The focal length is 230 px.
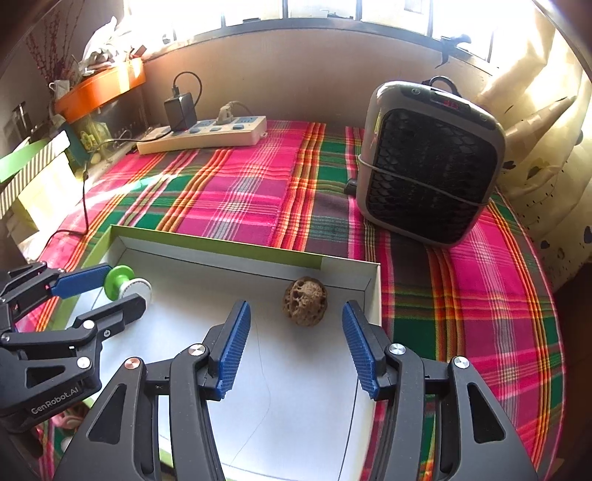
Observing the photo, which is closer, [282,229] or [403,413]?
[403,413]

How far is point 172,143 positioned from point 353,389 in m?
0.427

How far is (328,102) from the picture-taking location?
384 mm

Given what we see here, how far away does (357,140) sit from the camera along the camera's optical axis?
337 mm

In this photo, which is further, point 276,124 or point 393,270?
point 276,124

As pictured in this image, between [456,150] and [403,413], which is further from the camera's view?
[456,150]

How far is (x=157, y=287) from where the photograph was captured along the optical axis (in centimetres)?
16.8

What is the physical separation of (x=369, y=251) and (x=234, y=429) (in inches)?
6.78

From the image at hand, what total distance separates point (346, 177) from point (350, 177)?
1.6 cm

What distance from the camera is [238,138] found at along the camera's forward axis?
31.3 centimetres

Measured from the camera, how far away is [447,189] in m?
0.140

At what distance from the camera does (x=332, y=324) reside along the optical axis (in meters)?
0.150

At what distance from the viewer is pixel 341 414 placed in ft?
0.362

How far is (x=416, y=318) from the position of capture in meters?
0.150

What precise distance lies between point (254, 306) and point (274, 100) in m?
0.430

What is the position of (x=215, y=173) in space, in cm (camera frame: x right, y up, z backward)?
(-10.3, 9.8, -27.5)

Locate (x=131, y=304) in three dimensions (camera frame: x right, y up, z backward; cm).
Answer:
(-10.5, -3.6, -11.7)

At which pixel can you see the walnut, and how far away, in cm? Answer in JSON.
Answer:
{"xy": [305, 306], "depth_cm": 13.2}
